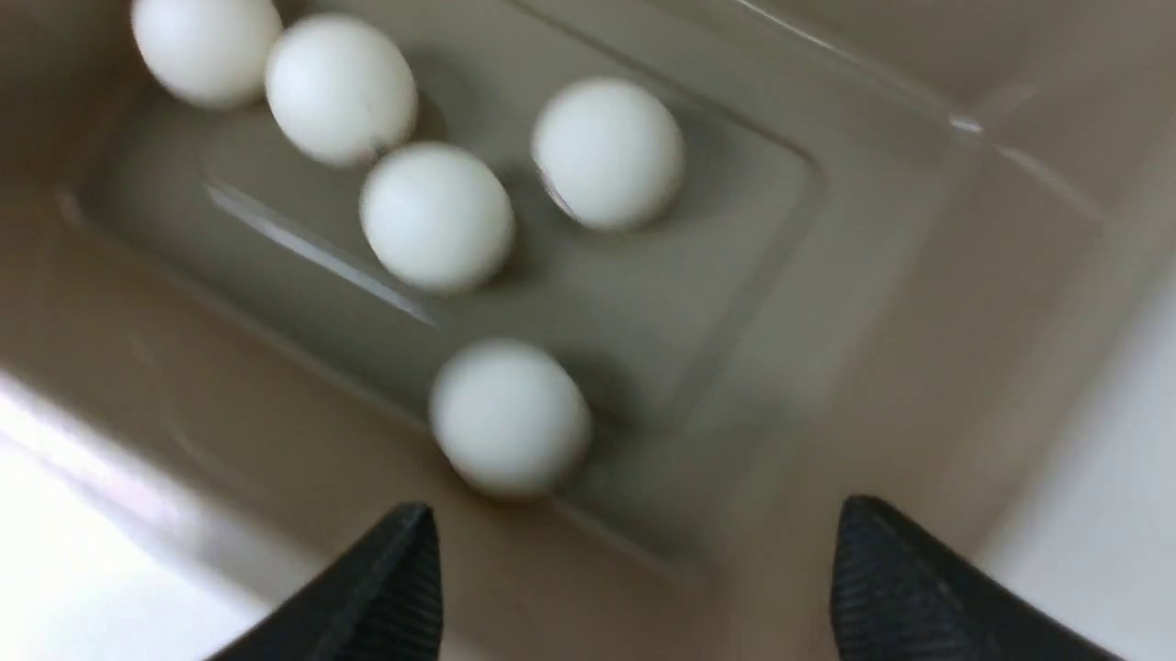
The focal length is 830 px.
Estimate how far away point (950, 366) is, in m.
0.186
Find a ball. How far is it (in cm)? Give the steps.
Position in the image: (341, 88)
Endpoints: (278, 124), (400, 53)
Span in the image = sqrt((400 - 278)**2 + (124 - 53)**2) = 141 px
Real span ~ 3.8 cm
Distance from the camera = focal length * real span / span in the image = 830 * 3.8 / 141 = 22.4 cm
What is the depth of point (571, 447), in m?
0.213
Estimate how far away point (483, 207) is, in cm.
22.0
